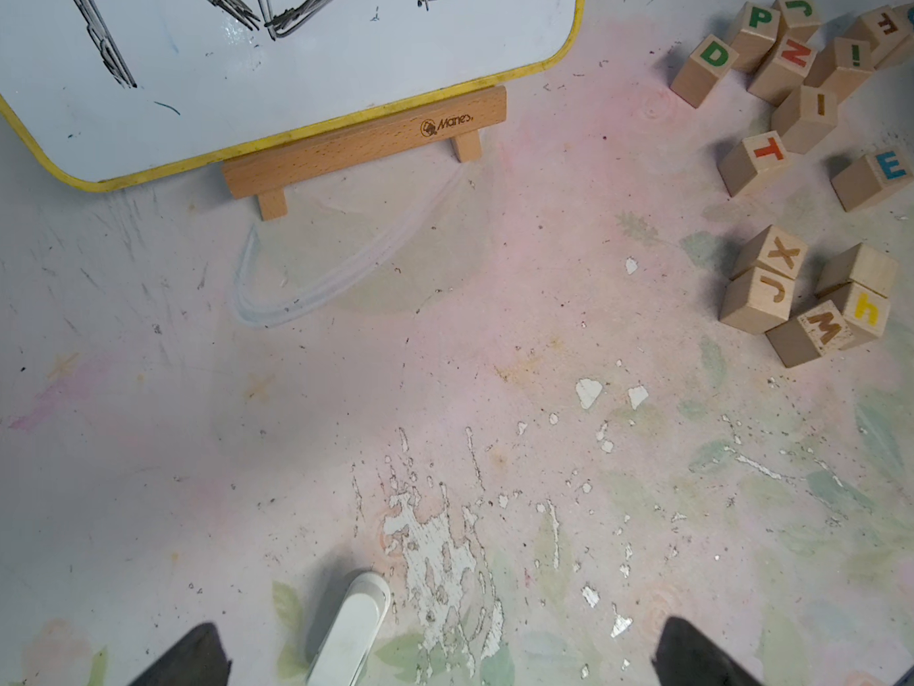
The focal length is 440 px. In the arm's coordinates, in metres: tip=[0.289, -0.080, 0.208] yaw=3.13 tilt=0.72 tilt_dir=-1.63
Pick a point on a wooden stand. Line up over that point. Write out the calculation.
Wooden stand: pixel (263, 172)
Spot straight below the gripper: (428, 539)
Offset right in the picture: about -0.105 m
Offset up in the picture: about 0.210 m
Picture right, in the arm's axes = (cos(yaw), sin(yaw)) = (cos(3.13), sin(3.13)) = (-1.000, 0.012)
Picture up, in the arm's axes = (-sin(yaw), cos(yaw)) = (-0.012, -1.000)
Move = offset right * picture right + offset up * picture up = -0.105 * (-1.000, 0.012) + 0.210 * (-0.012, -1.000) = (0.102, -0.211) m
New position = tip + move = (0.289, -0.080) + (0.102, -0.211) = (0.391, -0.291) m
Length of the move = sqrt(0.102^2 + (-0.211)^2) = 0.234 m
Already lined up (within 0.02 m)? 0.234 >= 0.02, so no
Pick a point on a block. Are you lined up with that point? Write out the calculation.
Block: pixel (806, 117)
Spot straight below the gripper: (428, 539)
Offset right in the picture: about 0.281 m
Offset up in the picture: about 0.279 m
Picture right, in the arm's axes = (cos(yaw), sin(yaw)) = (cos(3.13), sin(3.13)) = (-1.000, 0.012)
Picture up, in the arm's axes = (-sin(yaw), cos(yaw)) = (-0.012, -1.000)
Move = offset right * picture right + offset up * picture up = 0.281 * (-1.000, 0.012) + 0.279 * (-0.012, -1.000) = (-0.284, -0.276) m
New position = tip + move = (0.289, -0.080) + (-0.284, -0.276) = (0.005, -0.356) m
Length of the move = sqrt((-0.284)^2 + (-0.276)^2) = 0.396 m
Lined up (within 0.02 m)? 0.396 >= 0.02, so no
